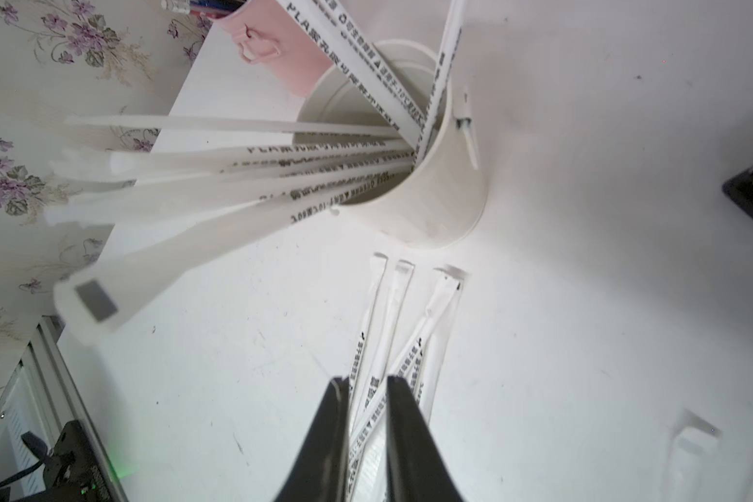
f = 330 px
What depth would a depth sensor at the camera report for the pink case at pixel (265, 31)?
~289 millimetres
to reach the pink case do the jaws go right? (yes/no)
no
